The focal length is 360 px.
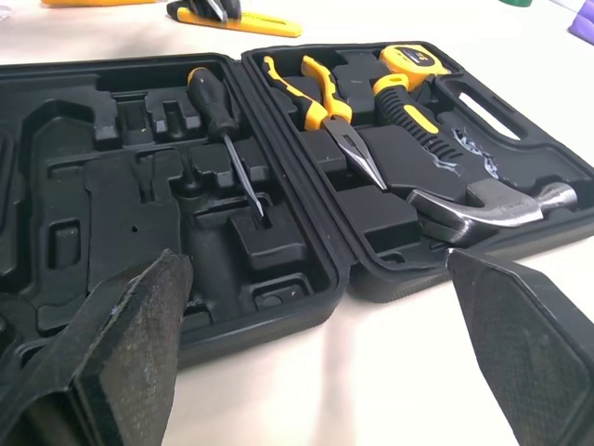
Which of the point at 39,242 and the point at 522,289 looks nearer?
the point at 522,289

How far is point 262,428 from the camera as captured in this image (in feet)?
0.46

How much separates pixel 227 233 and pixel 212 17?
0.30 meters

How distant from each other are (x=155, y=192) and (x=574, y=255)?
0.804 feet

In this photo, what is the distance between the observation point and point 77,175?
21.4 centimetres

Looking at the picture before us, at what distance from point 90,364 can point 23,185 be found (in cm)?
18.0

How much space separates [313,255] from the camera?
17.4 centimetres

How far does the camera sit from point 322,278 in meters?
0.17

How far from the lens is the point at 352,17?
453mm

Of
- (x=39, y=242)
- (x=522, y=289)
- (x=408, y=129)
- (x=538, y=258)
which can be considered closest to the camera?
(x=522, y=289)

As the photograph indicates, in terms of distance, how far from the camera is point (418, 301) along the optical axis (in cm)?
18.4

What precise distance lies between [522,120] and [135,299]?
29.5 centimetres

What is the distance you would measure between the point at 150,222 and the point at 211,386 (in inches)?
3.25

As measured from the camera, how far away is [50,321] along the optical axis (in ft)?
0.49

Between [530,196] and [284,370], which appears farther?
[530,196]

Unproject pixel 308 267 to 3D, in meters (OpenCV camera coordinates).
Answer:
(0.006, 0.021, 0.177)

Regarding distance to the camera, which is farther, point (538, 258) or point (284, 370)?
point (538, 258)

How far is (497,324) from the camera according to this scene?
0.08 meters

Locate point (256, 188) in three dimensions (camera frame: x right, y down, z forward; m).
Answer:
(-0.022, -0.020, 0.210)

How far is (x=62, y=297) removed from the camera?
0.16 m

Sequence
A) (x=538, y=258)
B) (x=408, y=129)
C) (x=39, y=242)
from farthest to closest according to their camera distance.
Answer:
1. (x=408, y=129)
2. (x=538, y=258)
3. (x=39, y=242)

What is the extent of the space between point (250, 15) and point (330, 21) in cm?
9.9

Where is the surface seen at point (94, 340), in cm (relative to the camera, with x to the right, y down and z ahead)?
(-3.2, 1.8, 5.7)
